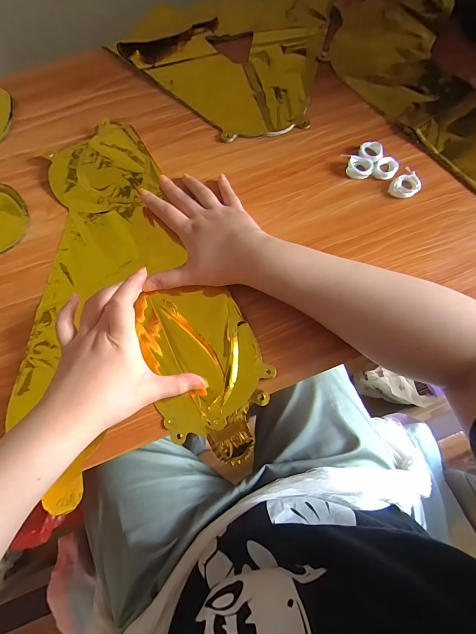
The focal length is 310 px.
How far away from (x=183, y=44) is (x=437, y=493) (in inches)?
33.57

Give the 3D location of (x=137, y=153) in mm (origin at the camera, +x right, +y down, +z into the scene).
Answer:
(-129, -212, 403)

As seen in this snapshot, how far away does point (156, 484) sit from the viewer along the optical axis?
0.49 m

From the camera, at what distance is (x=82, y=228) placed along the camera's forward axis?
1.251 ft

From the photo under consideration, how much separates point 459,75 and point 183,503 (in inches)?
29.25

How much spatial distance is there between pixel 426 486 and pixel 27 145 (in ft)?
2.50

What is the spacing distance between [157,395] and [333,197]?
309 mm

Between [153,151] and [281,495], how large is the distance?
0.50 m

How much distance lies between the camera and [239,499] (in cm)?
46.5

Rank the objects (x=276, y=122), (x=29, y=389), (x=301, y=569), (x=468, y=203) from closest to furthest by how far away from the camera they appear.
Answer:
1. (x=301, y=569)
2. (x=29, y=389)
3. (x=468, y=203)
4. (x=276, y=122)

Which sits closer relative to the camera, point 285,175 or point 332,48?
point 285,175

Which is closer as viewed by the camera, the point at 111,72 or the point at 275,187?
the point at 275,187

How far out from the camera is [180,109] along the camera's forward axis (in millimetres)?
427

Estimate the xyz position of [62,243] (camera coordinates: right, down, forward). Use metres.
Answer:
(-0.210, -0.089, 0.375)

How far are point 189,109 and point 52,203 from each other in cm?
22.1

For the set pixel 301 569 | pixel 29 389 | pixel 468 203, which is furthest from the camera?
pixel 468 203

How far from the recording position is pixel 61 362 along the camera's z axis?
0.29 meters

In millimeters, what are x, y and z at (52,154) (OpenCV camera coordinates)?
(-236, -207, 397)

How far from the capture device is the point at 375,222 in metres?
0.38

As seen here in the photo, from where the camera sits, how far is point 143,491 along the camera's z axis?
1.575 feet

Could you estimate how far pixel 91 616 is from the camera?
471mm

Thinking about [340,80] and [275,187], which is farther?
[340,80]

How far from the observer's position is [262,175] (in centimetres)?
39.5
